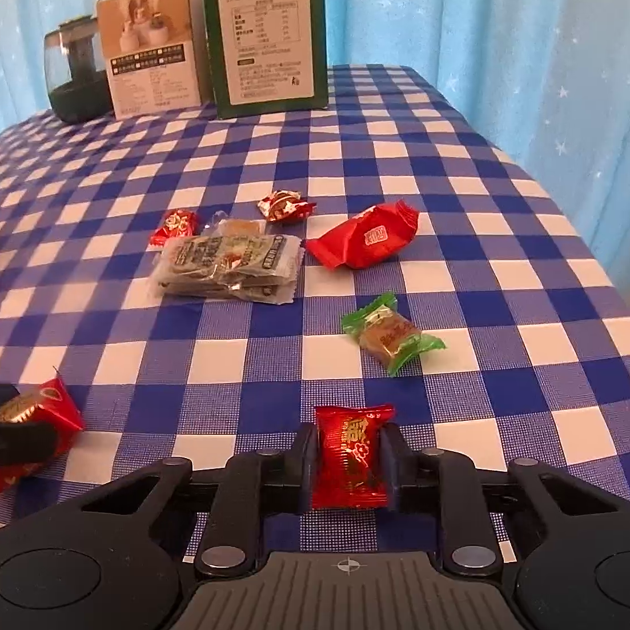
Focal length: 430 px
(1) In the robot's view, is the red packet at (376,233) narrower than 15 mm?
Solution: No
(2) Starting at the red packet in the picture, would you move down or up to reach the red candy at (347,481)?
Solution: down
(3) The red candy is fixed. To meet it, should the red packet go farther from the camera or closer to the camera? Reply with one of those two words.
Solution: closer
